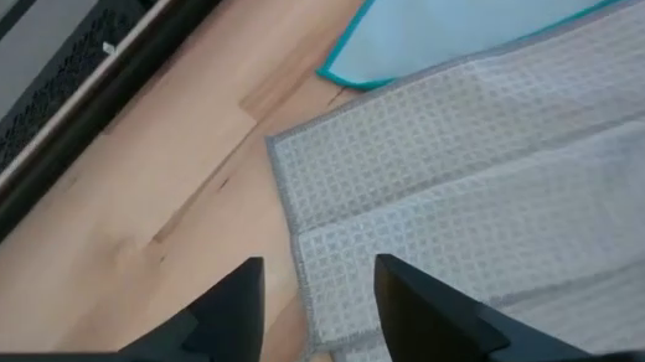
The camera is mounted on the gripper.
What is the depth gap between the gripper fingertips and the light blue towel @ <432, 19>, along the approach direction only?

20.4 centimeters

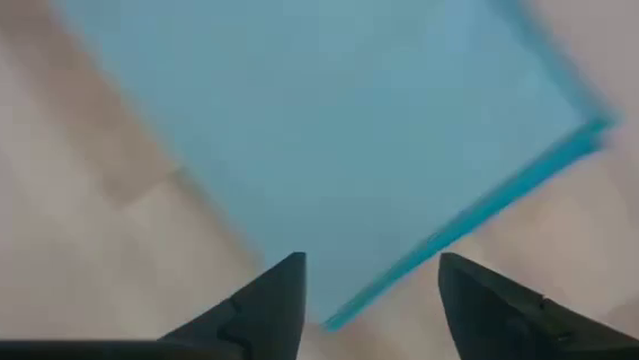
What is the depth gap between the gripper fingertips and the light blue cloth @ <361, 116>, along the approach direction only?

9.0 centimeters

